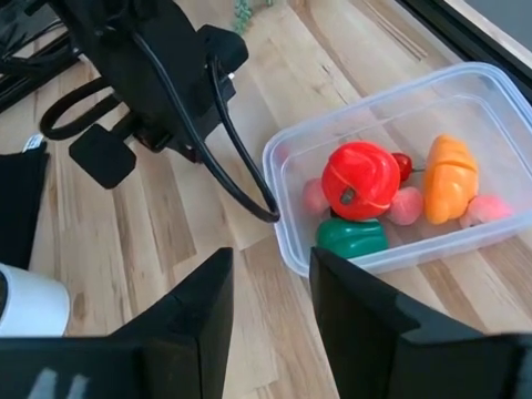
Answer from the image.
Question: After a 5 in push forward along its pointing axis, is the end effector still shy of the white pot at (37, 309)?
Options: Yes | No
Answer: Yes

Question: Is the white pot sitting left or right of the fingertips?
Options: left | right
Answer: left

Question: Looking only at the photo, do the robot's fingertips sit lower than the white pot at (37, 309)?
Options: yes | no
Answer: no

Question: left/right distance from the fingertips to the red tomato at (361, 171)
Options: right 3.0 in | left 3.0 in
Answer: right 3.0 in

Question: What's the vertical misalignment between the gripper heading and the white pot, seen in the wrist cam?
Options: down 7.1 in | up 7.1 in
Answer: down 7.1 in

